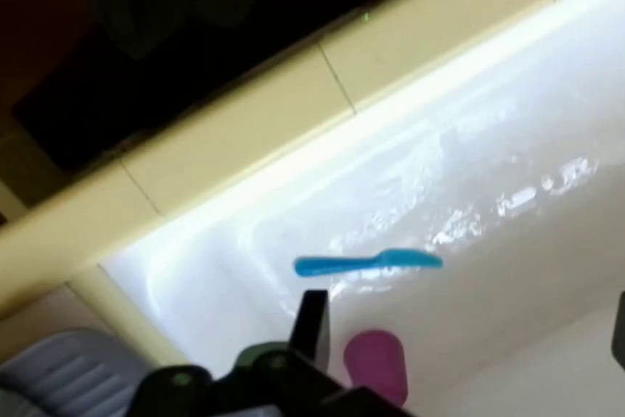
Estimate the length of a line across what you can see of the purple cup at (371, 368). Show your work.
True size ≈ 7.1 cm
Edge pixels: (346, 370), (405, 366)
Apparent size = √((405 − 346)² + (370 − 366)²) = 59 px
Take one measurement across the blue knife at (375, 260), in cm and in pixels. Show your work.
True size ≈ 17.1 cm
Edge pixels: (293, 267), (439, 256)
Apparent size = √((439 − 293)² + (267 − 256)²) = 146 px
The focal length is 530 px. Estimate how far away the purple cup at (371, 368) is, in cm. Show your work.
Distance from the camera = focal length × true size / apparent size = 530 × 7.1 / 59 = 63.8 cm
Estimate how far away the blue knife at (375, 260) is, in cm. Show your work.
Distance from the camera = focal length × true size / apparent size = 530 × 17.1 / 146 = 62.1 cm
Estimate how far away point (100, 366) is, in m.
0.377
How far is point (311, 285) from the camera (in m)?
0.619
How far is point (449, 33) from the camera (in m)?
0.355
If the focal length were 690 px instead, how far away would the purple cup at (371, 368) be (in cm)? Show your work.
Distance from the camera = focal length × true size / apparent size = 690 × 7.1 / 59 = 83.0 cm
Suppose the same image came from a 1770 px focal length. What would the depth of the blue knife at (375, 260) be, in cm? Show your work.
Distance from the camera = focal length × true size / apparent size = 1770 × 17.1 / 146 = 207.3 cm
